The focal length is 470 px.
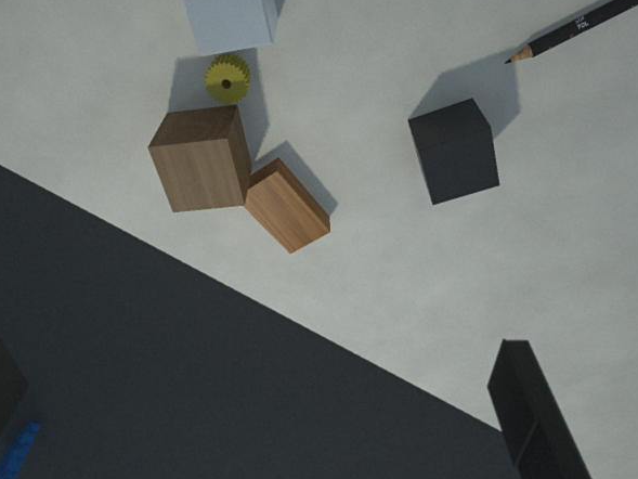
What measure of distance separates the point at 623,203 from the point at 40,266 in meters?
1.65

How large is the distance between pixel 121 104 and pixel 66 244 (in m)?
1.37

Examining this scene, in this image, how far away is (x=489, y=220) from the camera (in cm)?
34.5

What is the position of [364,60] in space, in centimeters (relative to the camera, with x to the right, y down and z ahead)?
(2.6, -10.3, 27.1)

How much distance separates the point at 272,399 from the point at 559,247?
6.094 ft

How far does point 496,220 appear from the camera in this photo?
0.34 metres

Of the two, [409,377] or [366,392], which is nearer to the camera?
[409,377]

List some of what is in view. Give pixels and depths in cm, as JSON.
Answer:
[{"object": "pen", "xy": [587, 22], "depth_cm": 25.2}, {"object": "cube", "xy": [455, 151], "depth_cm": 26.4}, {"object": "block", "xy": [203, 158], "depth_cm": 26.1}, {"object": "gear", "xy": [231, 85], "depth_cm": 26.7}]

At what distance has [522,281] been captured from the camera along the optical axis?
38.4 cm

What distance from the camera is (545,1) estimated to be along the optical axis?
0.25 m

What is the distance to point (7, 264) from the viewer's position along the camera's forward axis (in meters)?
1.53

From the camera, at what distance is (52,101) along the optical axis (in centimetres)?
28.5

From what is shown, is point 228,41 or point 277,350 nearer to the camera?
point 228,41

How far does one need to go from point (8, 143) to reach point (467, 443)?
8.023ft

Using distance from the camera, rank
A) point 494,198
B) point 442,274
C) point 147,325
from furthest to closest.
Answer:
point 147,325
point 442,274
point 494,198

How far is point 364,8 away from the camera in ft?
0.83

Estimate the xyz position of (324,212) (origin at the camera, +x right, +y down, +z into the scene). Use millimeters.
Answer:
(4, -19, 336)

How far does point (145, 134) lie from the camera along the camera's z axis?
11.80 inches
